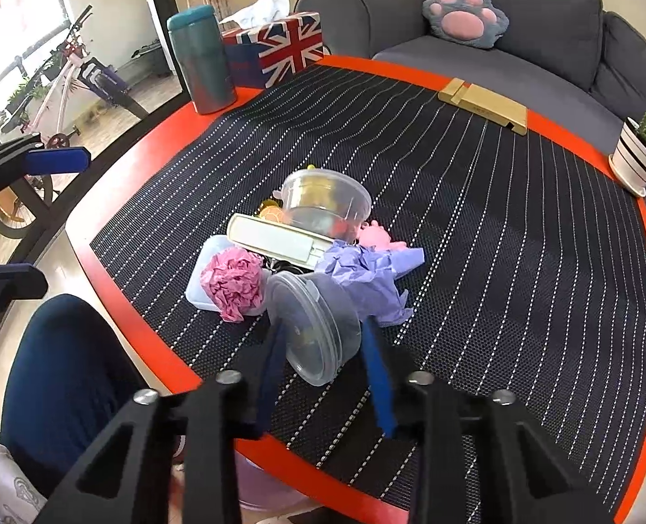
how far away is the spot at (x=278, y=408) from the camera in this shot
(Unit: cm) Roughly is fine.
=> 15 centimetres
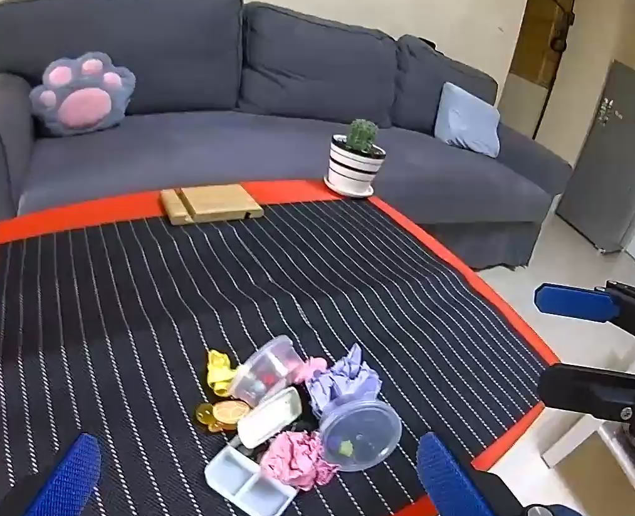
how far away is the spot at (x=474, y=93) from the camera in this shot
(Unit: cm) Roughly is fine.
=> 166 centimetres
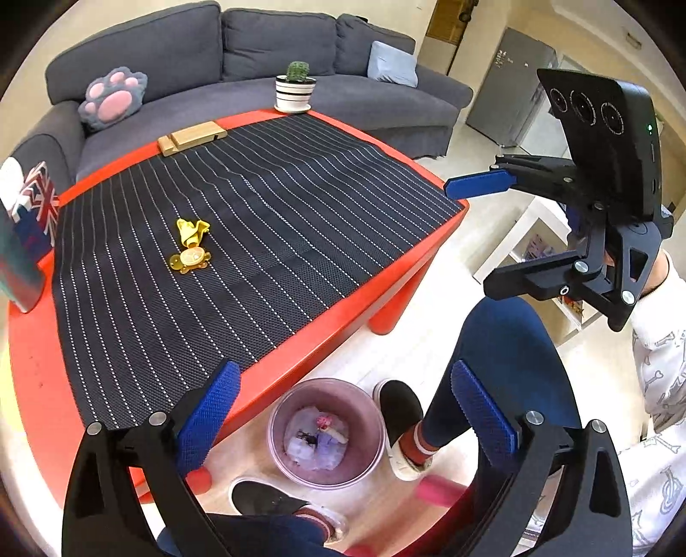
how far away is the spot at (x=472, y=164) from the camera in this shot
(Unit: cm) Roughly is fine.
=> 180 centimetres
